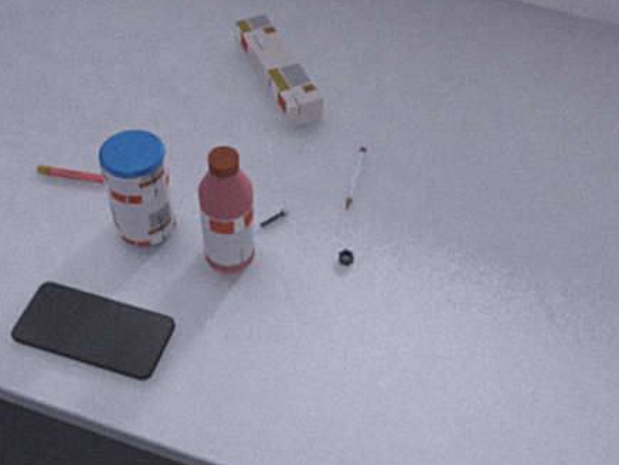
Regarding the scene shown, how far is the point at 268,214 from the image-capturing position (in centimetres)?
90.3

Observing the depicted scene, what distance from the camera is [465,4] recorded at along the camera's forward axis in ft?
3.789

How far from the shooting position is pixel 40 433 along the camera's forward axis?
1614 millimetres

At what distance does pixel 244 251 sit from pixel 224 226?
0.056m

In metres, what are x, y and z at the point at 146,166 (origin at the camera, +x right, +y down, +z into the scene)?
(-0.160, -0.065, 0.779)

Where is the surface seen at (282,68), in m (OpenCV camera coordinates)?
(-0.035, -0.209, 1.001)

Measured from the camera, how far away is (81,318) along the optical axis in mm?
804

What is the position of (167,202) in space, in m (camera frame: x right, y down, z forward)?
(-0.150, -0.032, 0.837)

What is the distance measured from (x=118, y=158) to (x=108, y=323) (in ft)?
0.547

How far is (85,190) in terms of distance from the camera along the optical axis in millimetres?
914

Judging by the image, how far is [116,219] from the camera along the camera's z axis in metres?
0.842

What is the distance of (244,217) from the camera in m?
0.788

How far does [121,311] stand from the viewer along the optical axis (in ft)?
2.660

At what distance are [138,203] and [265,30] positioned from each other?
35.8cm

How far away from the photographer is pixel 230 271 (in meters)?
0.851
